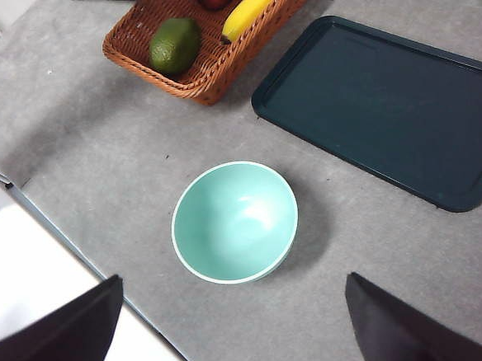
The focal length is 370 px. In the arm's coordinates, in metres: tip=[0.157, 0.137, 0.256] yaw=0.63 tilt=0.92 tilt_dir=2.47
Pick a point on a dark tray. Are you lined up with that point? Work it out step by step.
Dark tray: pixel (376, 108)
Where the gripper would land if it went straight down: (321, 358)
Offset right in the image ≈ 0.084 m
Offset up in the image ≈ 0.246 m
Image right, in the arm's axes = (cos(yaw), sin(yaw)) = (cos(0.63), sin(0.63)) = (0.808, 0.589)
Image up, in the arm's axes = (-sin(yaw), cos(yaw)) = (-0.589, 0.808)
Move = offset right * image right + offset up * image up = 0.084 * (0.808, 0.589) + 0.246 * (-0.589, 0.808) = (-0.077, 0.248) m
Goal = tip + move = (0.157, 0.137) + (-0.077, 0.248) = (0.080, 0.385) m
Distance to move = sqrt((-0.077)^2 + 0.248^2) = 0.260 m
Lined up (within 0.02 m)? 0.260 >= 0.02, so no
